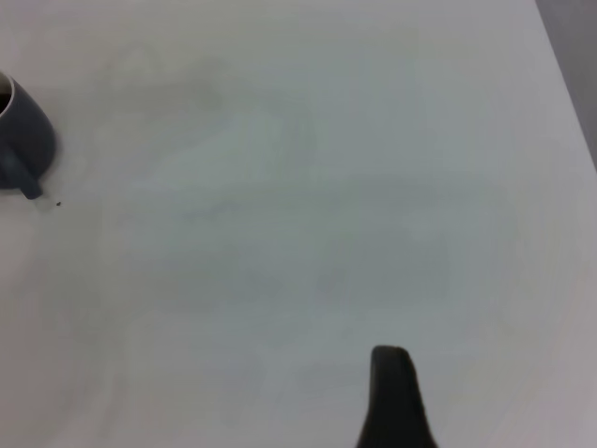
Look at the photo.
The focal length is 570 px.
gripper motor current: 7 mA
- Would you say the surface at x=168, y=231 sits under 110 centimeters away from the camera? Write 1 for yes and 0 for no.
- 1
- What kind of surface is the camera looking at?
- A pale, smooth, slightly shiny tabletop
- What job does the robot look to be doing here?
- It's not clear from this frame, but it may be about to reach for something on the surface.
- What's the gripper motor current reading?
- The gripper motor current reads 7 mA.
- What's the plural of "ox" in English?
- The plural of "ox" is "oxen".
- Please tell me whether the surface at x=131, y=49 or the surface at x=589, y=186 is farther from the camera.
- The surface at x=131, y=49.
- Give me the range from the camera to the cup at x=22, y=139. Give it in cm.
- ~52.0 centimeters.
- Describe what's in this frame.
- A mostly empty pale, glossy surface with part of a dark cup-like object at the left edge and a black finger-like part, probably the gripper's, poking in from the bottom.
